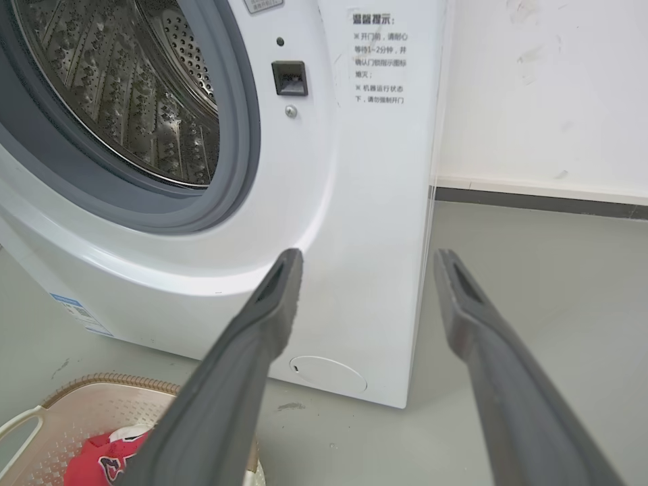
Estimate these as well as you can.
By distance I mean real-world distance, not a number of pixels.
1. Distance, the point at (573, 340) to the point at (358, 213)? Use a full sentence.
Going straight from the point at (573, 340) to the point at (358, 213) covers 548 millimetres.
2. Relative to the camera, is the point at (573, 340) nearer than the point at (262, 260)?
No
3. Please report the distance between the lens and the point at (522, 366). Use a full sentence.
Seen from the camera, the point at (522, 366) lies at a depth of 67 millimetres.
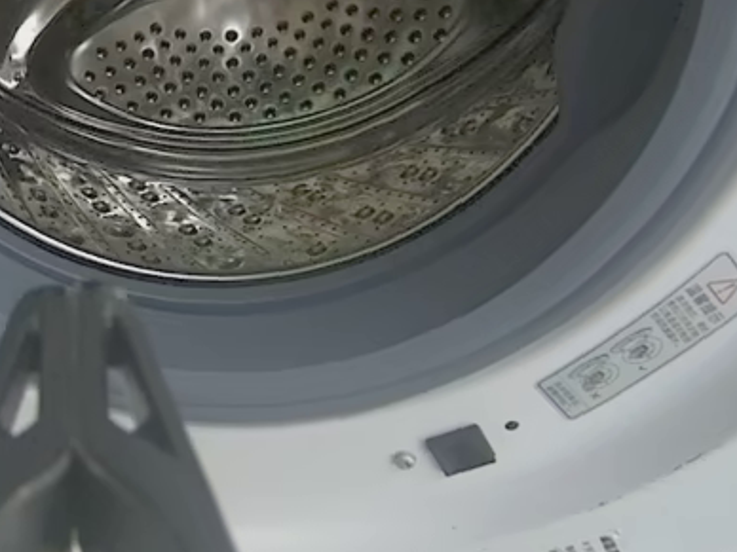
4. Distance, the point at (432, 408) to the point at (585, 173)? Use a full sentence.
Going straight from the point at (432, 408) to the point at (585, 173) covers 111 millimetres.
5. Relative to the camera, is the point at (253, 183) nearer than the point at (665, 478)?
No
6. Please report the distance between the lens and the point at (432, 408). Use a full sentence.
Seen from the camera, the point at (432, 408) lies at a depth of 411 millimetres.
